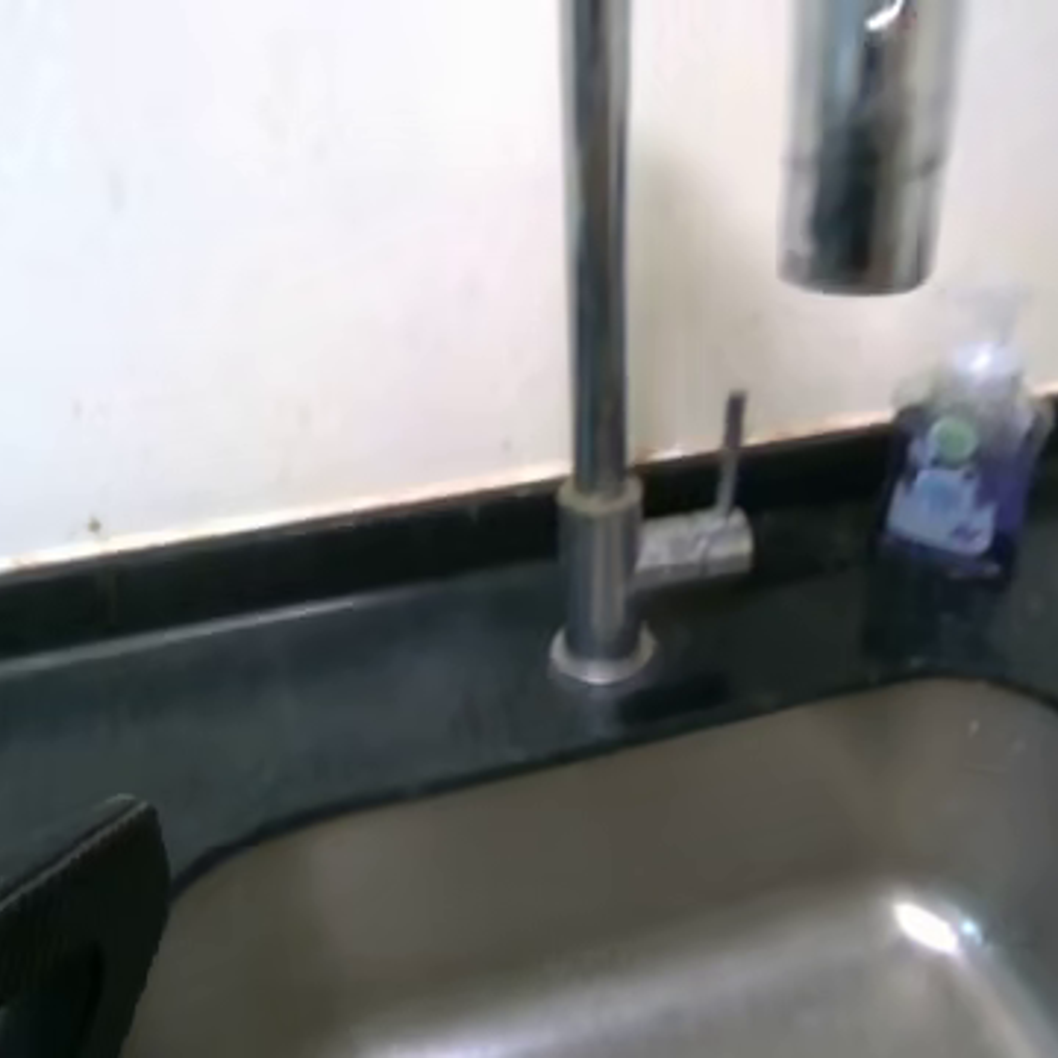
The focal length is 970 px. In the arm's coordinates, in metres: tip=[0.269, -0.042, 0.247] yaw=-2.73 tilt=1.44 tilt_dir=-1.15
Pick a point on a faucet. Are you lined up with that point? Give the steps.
Faucet: at (603, 354)
Spot straight below the gripper: below the picture
Gap right in the picture ≈ -0.022 m
Gap up in the picture ≈ 0.292 m
Picture right, in the arm's axes = (cos(yaw), sin(yaw)) = (cos(-2.73), sin(-2.73)) = (-0.916, -0.400)
Picture up, in the arm's axes = (-sin(yaw), cos(yaw)) = (0.400, -0.916)
Move = gap right * picture right + gap up * picture up = -0.022 * (-0.916, -0.400) + 0.292 * (0.400, -0.916) = (0.137, -0.259) m
Goal = tip + move = (0.269, -0.042) + (0.137, -0.259) = (0.406, -0.301) m
Length of the move = sqrt(0.137^2 + (-0.259)^2) = 0.293 m
Lined up (within 0.02 m)? 0.293 >= 0.02, so no
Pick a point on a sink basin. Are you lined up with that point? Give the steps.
Sink basin: at (665, 886)
Spot straight below the gripper: below the picture
Gap right in the picture ≈ -0.007 m
Gap up in the picture ≈ 0.237 m
Picture right, in the arm's axes = (cos(yaw), sin(yaw)) = (cos(-2.73), sin(-2.73)) = (-0.916, -0.400)
Picture up, in the arm's axes = (-sin(yaw), cos(yaw)) = (0.400, -0.916)
Move = gap right * picture right + gap up * picture up = -0.007 * (-0.916, -0.400) + 0.237 * (0.400, -0.916) = (0.101, -0.214) m
Goal = tip + move = (0.269, -0.042) + (0.101, -0.214) = (0.370, -0.256) m
Length of the move = sqrt(0.101^2 + (-0.214)^2) = 0.237 m
Lined up (within 0.02 m)? 0.237 >= 0.02, so no
